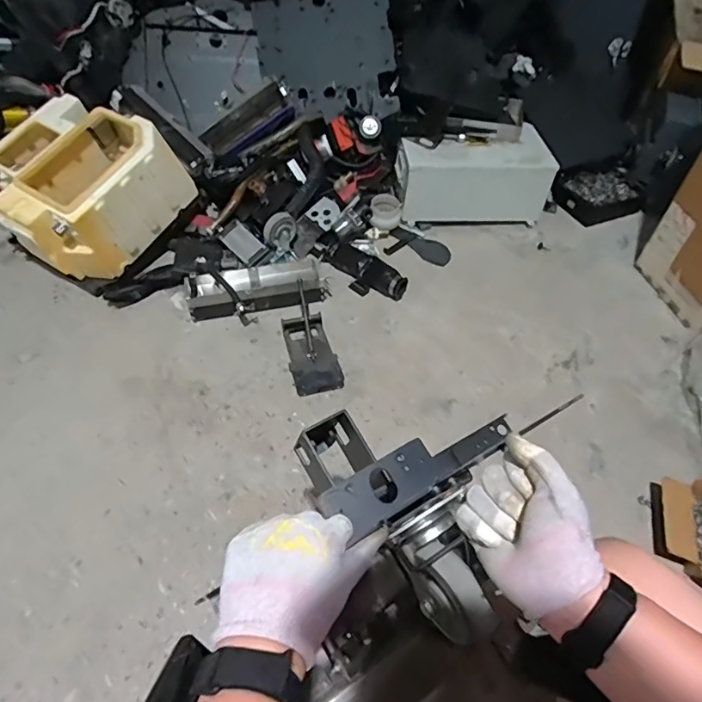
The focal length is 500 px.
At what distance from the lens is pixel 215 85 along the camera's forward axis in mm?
1539

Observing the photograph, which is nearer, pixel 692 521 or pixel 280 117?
pixel 692 521

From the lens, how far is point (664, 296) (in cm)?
133.6

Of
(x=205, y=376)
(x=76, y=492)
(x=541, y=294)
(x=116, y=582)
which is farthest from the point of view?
(x=541, y=294)

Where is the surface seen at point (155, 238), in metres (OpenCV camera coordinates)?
(-0.519, -0.298, 1.337)

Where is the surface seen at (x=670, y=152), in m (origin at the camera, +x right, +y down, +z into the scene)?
(0.931, -0.577, 1.468)

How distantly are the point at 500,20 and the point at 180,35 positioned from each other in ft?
3.227

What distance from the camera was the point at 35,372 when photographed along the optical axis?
116.2cm

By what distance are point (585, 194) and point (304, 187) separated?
83.2 cm

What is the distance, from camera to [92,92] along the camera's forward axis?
1.490m

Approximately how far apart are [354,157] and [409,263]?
377mm

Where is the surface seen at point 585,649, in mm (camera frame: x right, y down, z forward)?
(170, 216, 365)

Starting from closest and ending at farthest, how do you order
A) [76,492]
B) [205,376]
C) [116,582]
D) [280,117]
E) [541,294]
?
1. [116,582]
2. [76,492]
3. [205,376]
4. [541,294]
5. [280,117]

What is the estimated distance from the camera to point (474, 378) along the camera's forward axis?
3.876 feet

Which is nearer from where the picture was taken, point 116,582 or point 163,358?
point 116,582

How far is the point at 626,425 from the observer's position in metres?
1.093

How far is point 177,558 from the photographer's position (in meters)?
0.895

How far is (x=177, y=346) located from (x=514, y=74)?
56.35 inches

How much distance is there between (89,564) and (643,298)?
1.413 metres

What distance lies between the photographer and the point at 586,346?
49.59 inches

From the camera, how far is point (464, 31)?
5.457 ft

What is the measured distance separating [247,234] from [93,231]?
1.230 feet
